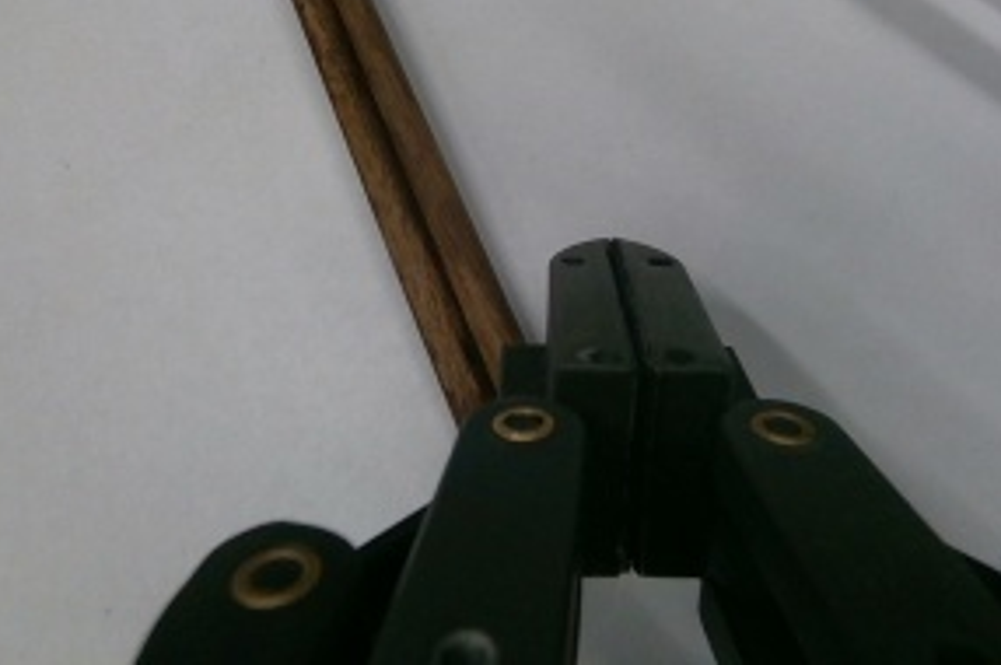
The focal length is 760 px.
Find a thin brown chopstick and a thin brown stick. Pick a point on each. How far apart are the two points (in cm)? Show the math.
Thin brown chopstick: pixel (453, 288), depth ≈ 10.3 cm
Thin brown stick: pixel (463, 369), depth ≈ 9.6 cm
Gap across the image ≈ 1.0 cm
Depth gap = 10.3 − 9.6 = 0.7 cm
Straight-line distance = √(gap across the image² + depth gap²) = √(1.0² + 0.7²) = 1.2 cm
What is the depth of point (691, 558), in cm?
7.4
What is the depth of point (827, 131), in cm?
12.2
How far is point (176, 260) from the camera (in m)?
0.123
